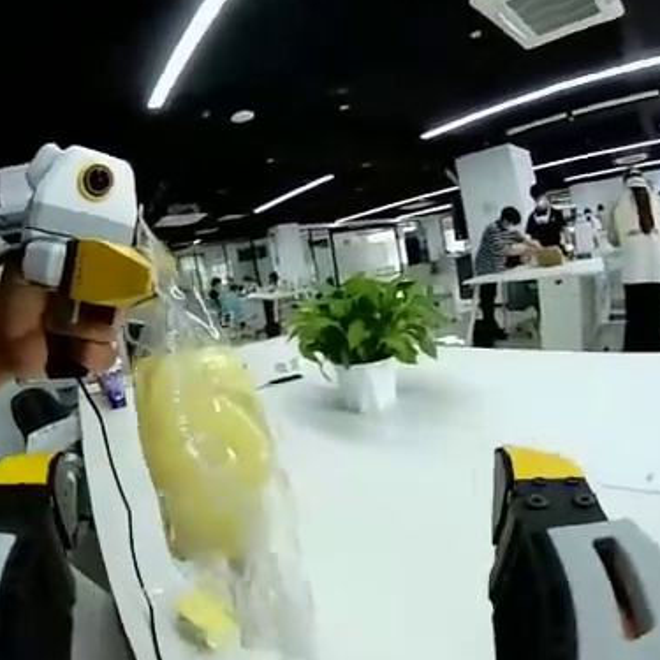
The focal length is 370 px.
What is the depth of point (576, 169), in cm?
428.2
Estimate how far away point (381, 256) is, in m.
5.560
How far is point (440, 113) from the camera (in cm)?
350.1
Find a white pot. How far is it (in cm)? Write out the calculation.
Location: (366, 386)
Edges: (341, 392), (395, 384)
Span in the image = sqrt((395 - 341)^2 + (392 - 384)^2) = 55 px
Physical span ≈ 13.0 cm
Distance = focal length * physical span / span in the image = 370 * 13.0 / 55 = 87.5 cm
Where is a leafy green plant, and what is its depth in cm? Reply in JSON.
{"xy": [370, 321], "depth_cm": 78.4}
